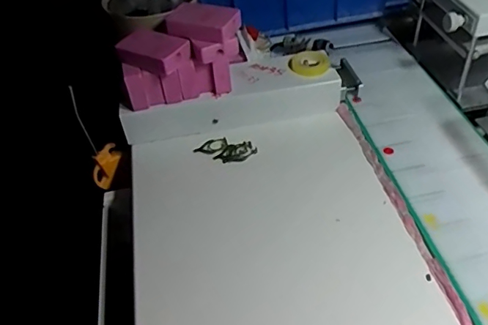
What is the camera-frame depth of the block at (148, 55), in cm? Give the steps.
Opposite edges: (118, 42), (189, 60)
True span parallel to the image plane ≈ 7.8 cm
Apparent span = √((189 − 118)² + (60 − 42)²) = 73 px
Focal length ≈ 470 px
Distance = focal length × true span / apparent span = 470 × 7.8 / 73 = 50.2 cm
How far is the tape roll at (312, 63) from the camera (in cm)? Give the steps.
Opposite edges: (288, 64), (330, 63)
True span parallel to the image plane ≈ 5.2 cm
Apparent span = √((330 − 288)² + (64 − 63)²) = 42 px
Distance = focal length × true span / apparent span = 470 × 5.2 / 42 = 58.2 cm
